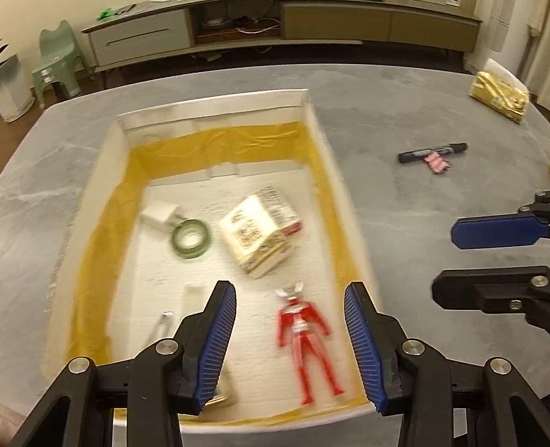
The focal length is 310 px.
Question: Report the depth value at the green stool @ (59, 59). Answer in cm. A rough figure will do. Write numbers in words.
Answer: One hundred thirty-two centimetres

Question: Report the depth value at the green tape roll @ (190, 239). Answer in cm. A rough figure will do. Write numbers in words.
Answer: Thirty-four centimetres

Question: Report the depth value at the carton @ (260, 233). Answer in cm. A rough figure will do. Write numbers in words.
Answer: Thirty centimetres

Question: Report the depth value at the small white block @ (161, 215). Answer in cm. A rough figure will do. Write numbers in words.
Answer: Thirty-four centimetres

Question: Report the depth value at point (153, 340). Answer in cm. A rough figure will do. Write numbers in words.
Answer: Twenty-seven centimetres

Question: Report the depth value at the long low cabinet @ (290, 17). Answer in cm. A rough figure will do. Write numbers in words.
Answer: One hundred twenty-seven centimetres

